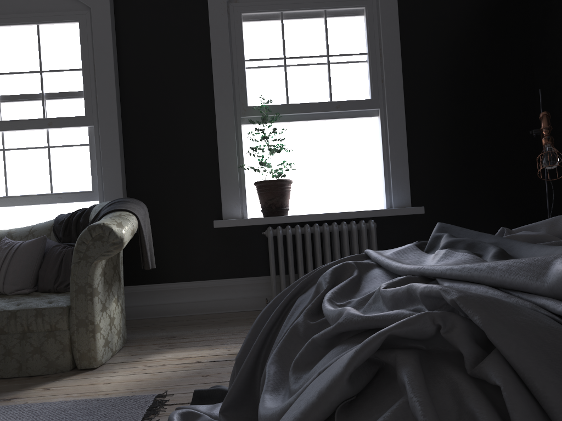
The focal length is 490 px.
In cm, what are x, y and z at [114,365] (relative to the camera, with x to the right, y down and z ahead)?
(-109, 95, 320)

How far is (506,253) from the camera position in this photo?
63.7 inches

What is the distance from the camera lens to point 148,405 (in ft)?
7.93

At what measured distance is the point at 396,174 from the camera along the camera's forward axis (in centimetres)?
475

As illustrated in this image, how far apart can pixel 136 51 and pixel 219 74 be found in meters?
0.87

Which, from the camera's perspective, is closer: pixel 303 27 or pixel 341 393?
pixel 341 393

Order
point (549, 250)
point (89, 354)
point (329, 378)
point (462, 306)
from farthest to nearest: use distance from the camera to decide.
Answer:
point (89, 354) → point (549, 250) → point (329, 378) → point (462, 306)

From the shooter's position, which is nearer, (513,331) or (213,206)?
(513,331)

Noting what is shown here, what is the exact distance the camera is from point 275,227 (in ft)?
15.9

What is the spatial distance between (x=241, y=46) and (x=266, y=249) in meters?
2.00

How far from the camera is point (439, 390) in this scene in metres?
0.81

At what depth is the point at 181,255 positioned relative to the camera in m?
4.81

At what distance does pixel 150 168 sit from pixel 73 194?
2.52ft

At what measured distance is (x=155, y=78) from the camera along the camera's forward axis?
480 centimetres

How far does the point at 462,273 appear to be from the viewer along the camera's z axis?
3.87ft

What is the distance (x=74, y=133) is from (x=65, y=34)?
3.12ft

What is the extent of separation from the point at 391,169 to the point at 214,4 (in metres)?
2.34

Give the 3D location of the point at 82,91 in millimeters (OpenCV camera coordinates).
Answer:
(-1911, -1238, 4687)

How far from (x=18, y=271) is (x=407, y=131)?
3.70 meters

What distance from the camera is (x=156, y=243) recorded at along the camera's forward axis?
15.7ft

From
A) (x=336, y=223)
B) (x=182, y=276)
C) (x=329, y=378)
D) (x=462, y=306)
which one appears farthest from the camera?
(x=182, y=276)

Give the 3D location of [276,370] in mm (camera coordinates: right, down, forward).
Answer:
(-12, 432, 1399)

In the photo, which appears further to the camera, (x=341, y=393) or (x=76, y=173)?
(x=76, y=173)
